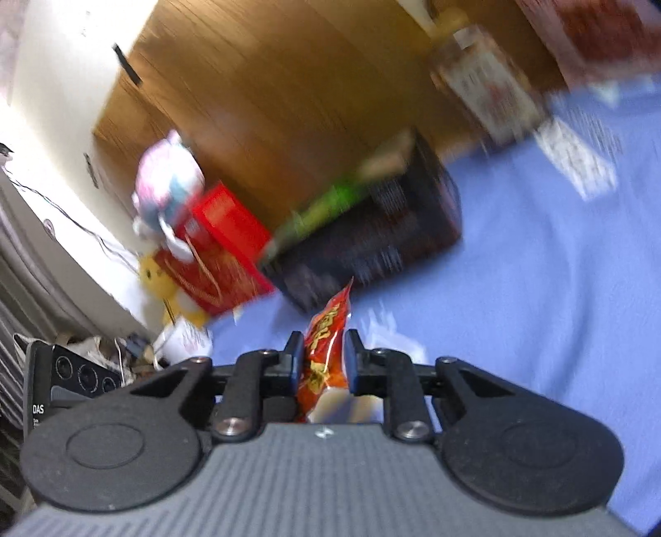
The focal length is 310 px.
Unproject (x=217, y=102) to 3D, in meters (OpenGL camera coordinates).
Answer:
(-0.175, 0.268, -0.429)

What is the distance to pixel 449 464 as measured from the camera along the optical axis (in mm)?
43

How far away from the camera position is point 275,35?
13.19 inches

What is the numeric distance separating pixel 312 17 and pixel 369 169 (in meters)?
0.230

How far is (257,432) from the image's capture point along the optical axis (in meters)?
0.056

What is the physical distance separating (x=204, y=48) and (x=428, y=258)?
1.462ft

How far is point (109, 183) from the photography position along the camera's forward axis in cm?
61.1

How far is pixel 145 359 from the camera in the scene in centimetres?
71.3

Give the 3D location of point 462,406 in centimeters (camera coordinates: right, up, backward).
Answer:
(3.2, -3.3, -6.2)

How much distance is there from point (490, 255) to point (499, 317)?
5.5cm

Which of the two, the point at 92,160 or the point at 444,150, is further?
the point at 92,160

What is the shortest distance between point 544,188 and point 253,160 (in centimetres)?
43.7

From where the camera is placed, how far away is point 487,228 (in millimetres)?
217

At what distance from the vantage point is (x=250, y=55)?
36.2 cm

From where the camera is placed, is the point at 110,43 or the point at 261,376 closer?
the point at 261,376

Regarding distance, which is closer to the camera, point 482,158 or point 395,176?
point 395,176

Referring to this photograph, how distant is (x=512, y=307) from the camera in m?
0.151
